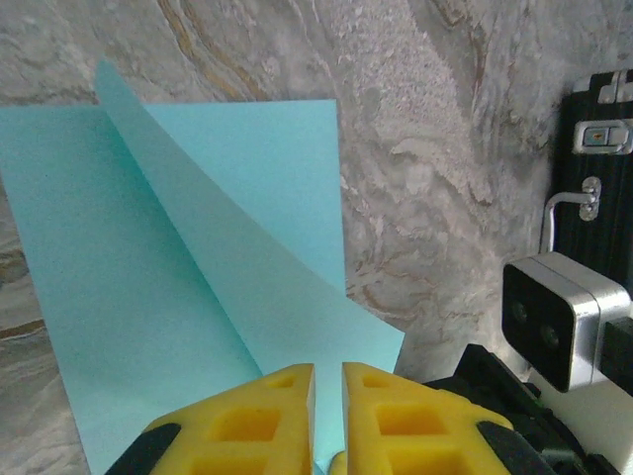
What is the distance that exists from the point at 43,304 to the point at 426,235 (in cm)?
16.4

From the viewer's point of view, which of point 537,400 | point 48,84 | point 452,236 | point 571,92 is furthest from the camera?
point 571,92

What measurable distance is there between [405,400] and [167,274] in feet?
0.223

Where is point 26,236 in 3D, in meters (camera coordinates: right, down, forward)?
(-0.062, 0.000, 0.081)

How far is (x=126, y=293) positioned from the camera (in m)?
0.097

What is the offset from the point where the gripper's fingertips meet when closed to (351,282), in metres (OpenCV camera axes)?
(0.011, -0.017, 0.069)

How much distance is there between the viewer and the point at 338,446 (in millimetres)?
150

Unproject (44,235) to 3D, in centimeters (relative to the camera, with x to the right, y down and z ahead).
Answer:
(-6.0, -0.1, 8.3)

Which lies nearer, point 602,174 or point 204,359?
point 204,359

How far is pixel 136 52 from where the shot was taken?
0.300 ft

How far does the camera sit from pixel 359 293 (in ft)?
0.546

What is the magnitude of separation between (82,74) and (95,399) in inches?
3.03

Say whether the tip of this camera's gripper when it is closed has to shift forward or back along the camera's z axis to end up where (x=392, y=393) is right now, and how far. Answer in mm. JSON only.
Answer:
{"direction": "back", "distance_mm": 19}

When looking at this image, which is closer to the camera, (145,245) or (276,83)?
(145,245)

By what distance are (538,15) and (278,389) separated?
314 millimetres

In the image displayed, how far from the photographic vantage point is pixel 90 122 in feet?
0.284

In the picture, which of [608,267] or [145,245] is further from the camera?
[608,267]

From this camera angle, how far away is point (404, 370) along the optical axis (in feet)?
0.668

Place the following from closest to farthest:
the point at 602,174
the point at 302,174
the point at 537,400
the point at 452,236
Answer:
the point at 302,174
the point at 537,400
the point at 452,236
the point at 602,174

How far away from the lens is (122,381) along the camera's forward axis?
99mm

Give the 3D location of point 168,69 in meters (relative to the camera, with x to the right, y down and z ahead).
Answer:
(-0.039, -0.043, 0.097)

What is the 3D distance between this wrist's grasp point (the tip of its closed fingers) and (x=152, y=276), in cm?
5.2

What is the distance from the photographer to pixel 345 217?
0.503ft

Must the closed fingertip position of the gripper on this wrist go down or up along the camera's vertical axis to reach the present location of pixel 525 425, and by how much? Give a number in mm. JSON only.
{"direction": "down", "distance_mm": 40}

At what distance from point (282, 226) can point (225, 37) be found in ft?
0.193

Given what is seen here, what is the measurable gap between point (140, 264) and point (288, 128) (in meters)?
0.062

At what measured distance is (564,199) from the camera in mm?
326
